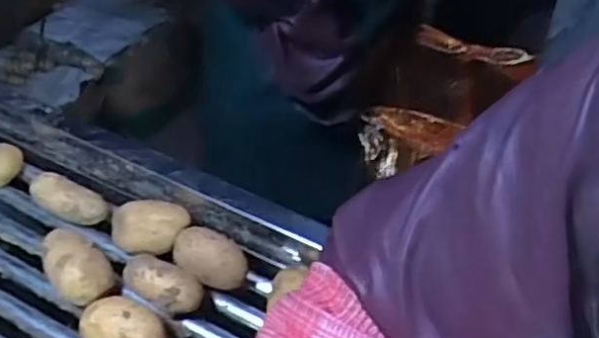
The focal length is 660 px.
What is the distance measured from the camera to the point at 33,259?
1.999ft

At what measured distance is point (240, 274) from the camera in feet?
1.848

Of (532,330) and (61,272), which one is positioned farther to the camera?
(61,272)

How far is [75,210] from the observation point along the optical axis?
1.977 ft

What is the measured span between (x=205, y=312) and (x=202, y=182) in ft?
0.378

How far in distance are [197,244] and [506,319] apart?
0.331 m

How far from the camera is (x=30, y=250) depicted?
61.6 centimetres

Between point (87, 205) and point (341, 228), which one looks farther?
point (87, 205)

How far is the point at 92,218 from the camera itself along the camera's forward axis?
2.021 feet

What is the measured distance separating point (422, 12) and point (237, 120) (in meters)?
0.350

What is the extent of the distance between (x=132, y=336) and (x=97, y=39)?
1.273 m

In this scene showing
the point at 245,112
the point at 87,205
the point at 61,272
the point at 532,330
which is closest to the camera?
the point at 532,330

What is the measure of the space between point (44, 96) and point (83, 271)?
120.9cm

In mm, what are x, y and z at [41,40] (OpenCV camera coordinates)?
(-627, -314, 1605)

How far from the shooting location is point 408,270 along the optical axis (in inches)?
11.63

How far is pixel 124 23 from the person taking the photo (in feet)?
5.388

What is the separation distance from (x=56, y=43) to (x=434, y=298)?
151.9 cm

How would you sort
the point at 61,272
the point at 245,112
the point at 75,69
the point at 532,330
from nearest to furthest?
1. the point at 532,330
2. the point at 61,272
3. the point at 245,112
4. the point at 75,69

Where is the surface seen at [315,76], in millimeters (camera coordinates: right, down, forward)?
(19, -110, 782)

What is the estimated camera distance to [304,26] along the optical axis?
76.5cm

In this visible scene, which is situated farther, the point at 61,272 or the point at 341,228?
the point at 61,272

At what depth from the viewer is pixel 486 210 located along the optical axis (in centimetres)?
26.1

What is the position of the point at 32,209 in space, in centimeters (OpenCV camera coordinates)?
(-25.9, 3.9, 64.5)
